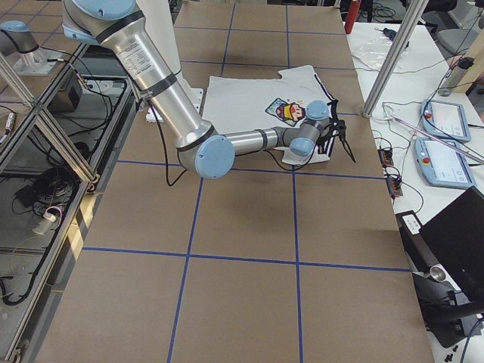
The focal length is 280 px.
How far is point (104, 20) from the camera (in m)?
0.539
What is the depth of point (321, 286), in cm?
96.3
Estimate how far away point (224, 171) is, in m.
0.744
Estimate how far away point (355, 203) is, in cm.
115.3
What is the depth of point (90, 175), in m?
2.127
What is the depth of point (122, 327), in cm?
88.9
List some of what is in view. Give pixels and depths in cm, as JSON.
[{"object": "black laptop", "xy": [445, 253], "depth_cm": 92.7}, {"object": "red cylinder bottle", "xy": [353, 12], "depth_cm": 199.7}, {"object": "aluminium frame post", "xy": [394, 56], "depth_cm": 115.4}]
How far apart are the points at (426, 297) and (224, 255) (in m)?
0.734
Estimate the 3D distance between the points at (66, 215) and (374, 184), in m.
1.920
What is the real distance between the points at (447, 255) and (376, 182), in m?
0.386
